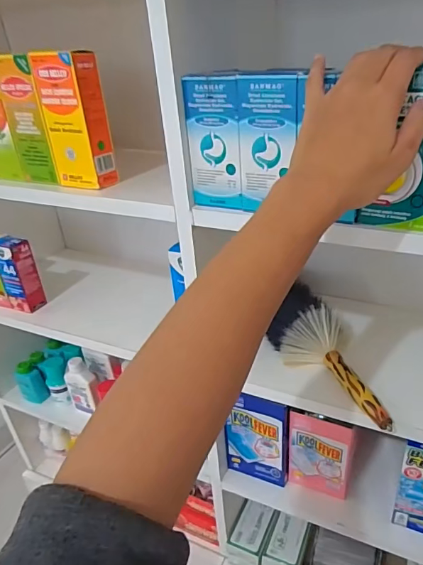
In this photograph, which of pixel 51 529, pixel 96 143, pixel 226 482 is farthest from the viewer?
pixel 226 482

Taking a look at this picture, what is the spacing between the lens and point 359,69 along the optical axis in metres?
0.29

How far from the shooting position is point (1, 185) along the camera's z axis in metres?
0.60

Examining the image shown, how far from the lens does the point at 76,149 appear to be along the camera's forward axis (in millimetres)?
517

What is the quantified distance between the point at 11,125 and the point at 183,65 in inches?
8.80

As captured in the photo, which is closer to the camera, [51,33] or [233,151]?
[233,151]

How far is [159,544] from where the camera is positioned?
180 mm

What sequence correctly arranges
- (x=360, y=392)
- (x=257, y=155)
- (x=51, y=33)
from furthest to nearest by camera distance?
(x=51, y=33) → (x=360, y=392) → (x=257, y=155)

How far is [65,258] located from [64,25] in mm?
419

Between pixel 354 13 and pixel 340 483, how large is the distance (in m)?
0.63

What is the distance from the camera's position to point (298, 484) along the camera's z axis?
61.7cm

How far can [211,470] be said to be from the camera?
0.63m

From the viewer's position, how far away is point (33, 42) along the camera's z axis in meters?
0.80

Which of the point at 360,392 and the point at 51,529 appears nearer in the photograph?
the point at 51,529

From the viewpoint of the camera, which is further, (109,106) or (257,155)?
(109,106)

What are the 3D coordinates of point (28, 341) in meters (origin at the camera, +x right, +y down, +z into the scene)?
(-0.370, 0.124, 0.908)

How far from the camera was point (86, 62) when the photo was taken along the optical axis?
1.587ft

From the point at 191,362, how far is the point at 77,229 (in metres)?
0.79

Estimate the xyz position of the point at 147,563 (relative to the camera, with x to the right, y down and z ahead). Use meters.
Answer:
(-0.026, 0.117, 0.172)

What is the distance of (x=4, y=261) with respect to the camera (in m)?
0.69

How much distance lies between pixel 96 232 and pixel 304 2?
596 millimetres

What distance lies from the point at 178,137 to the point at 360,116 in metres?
0.20

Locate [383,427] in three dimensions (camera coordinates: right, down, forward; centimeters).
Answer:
(18.3, 15.4, 42.1)
